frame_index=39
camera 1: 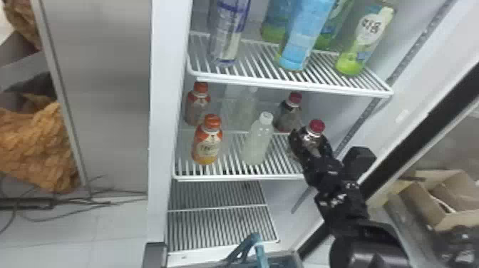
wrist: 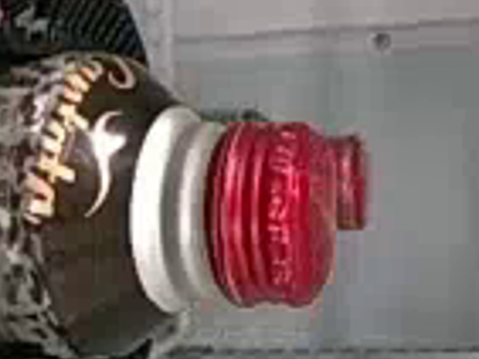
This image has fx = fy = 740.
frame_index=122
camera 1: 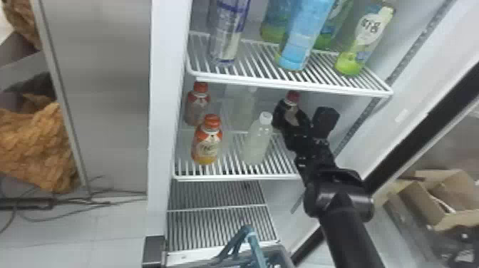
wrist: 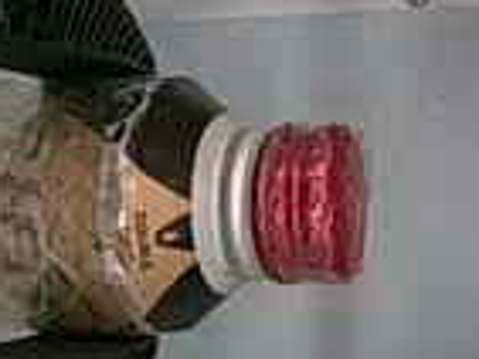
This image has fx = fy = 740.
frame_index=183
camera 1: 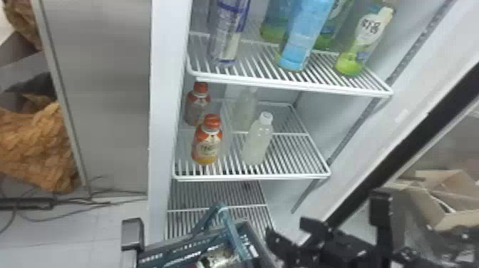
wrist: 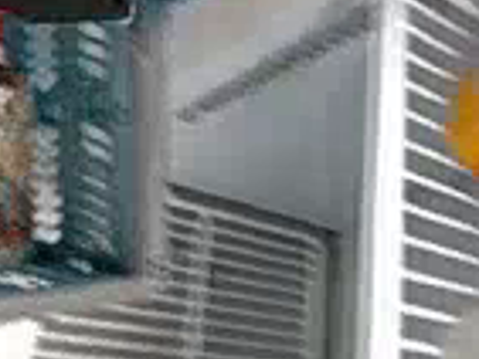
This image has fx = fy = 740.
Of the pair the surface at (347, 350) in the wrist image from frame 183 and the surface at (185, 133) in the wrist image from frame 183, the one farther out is the surface at (347, 350) in the wrist image from frame 183.
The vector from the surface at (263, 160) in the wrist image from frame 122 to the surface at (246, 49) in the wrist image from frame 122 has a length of 173 mm.
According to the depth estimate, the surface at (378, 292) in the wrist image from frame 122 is 325 mm from the camera.
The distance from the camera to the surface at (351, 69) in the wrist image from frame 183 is 546 mm.
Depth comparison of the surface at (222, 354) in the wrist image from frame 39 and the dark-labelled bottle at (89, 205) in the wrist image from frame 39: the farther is the surface at (222, 354) in the wrist image from frame 39.
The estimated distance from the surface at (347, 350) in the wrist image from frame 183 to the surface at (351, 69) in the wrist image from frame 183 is 473 mm.
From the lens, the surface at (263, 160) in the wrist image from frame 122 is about 174 mm away.
